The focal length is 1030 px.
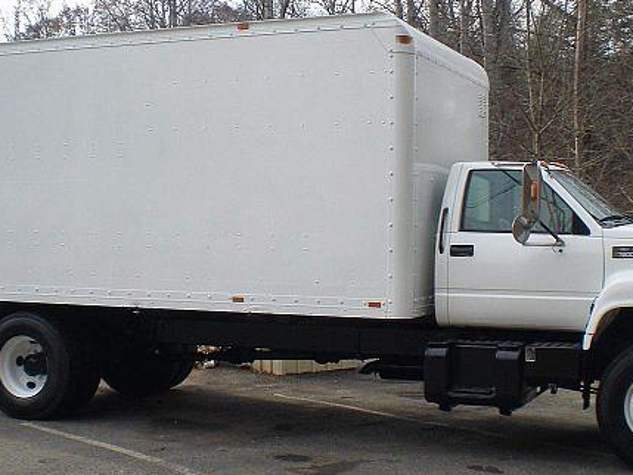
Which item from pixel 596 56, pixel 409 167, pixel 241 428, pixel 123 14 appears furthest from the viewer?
pixel 123 14

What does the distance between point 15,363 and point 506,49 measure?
1331cm

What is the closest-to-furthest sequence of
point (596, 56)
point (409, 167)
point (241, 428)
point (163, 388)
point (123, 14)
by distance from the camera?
point (409, 167)
point (241, 428)
point (163, 388)
point (596, 56)
point (123, 14)

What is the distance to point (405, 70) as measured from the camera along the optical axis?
27.2 feet

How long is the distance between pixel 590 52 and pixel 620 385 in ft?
41.0

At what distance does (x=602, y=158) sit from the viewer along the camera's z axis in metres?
18.4

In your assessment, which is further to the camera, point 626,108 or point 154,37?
point 626,108

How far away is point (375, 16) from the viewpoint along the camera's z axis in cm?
837

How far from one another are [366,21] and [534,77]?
1066 centimetres

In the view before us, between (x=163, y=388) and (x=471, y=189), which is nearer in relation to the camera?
(x=471, y=189)

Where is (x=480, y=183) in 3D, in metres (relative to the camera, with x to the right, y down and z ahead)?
(1.39, -0.46, 8.71)

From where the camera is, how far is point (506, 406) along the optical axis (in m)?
8.39

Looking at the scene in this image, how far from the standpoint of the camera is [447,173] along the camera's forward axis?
29.6 feet

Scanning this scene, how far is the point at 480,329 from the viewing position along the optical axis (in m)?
8.67

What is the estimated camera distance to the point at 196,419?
10.3 m

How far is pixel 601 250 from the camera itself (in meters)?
8.18

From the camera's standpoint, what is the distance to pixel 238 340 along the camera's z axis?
9.43 metres

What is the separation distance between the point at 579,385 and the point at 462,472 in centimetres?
125

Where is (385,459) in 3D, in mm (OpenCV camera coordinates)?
(576, 1844, 8549)

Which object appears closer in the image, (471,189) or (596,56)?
(471,189)

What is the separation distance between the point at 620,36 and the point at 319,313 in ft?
42.3

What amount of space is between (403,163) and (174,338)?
2.95 meters

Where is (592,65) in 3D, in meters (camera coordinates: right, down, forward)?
(5.17, -3.22, 19.23)
